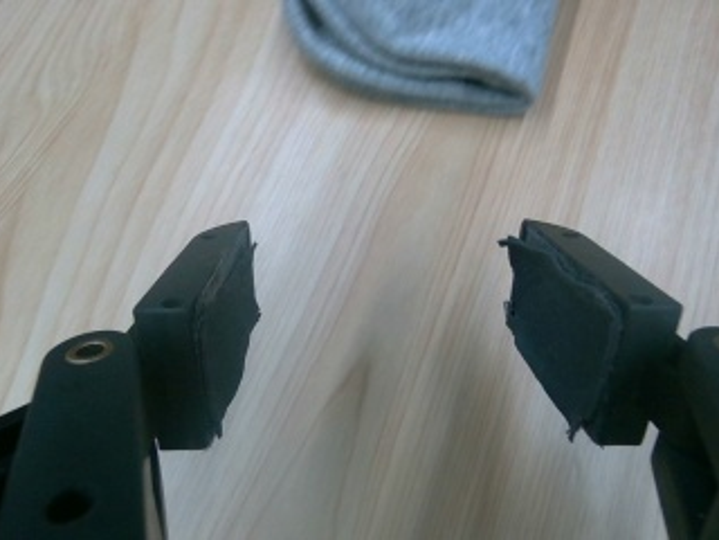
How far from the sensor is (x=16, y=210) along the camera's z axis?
16.8 cm

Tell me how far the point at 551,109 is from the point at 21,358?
18.0 centimetres

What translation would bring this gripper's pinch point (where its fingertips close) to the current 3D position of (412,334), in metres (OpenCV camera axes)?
(0.006, 0.015, 0.021)

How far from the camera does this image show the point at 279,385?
0.13m

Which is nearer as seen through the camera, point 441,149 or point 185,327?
point 185,327

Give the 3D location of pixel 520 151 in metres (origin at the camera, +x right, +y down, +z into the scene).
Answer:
(0.048, -0.036, 0.148)

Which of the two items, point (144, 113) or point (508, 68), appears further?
point (144, 113)

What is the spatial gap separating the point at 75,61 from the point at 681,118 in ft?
0.71

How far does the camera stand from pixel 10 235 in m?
0.16

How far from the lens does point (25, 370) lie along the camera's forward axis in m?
0.14

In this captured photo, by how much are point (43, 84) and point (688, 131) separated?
22.7 cm

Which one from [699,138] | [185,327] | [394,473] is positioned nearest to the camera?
[185,327]

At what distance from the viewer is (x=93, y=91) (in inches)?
7.20

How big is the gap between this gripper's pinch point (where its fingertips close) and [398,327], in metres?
0.03

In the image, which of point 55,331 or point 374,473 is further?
point 55,331

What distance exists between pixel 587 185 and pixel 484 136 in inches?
1.33

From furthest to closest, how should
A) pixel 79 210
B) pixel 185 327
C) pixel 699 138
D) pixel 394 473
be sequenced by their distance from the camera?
pixel 79 210 → pixel 699 138 → pixel 394 473 → pixel 185 327

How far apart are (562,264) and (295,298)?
8.2 cm

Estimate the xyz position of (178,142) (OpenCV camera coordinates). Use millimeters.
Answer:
(-63, -44, 168)

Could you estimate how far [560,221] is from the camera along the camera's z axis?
138 mm

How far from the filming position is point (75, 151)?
0.568ft

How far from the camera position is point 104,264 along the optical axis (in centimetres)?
15.5

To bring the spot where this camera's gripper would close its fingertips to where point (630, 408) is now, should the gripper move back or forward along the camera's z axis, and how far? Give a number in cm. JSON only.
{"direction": "back", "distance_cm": 4.8}

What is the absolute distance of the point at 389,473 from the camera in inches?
4.76

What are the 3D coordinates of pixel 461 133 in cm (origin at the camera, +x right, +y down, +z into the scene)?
(3.2, -4.3, 15.3)

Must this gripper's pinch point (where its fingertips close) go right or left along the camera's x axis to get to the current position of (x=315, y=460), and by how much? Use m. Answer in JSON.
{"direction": "left", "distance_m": 0.020}

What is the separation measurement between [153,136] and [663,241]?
0.16 m
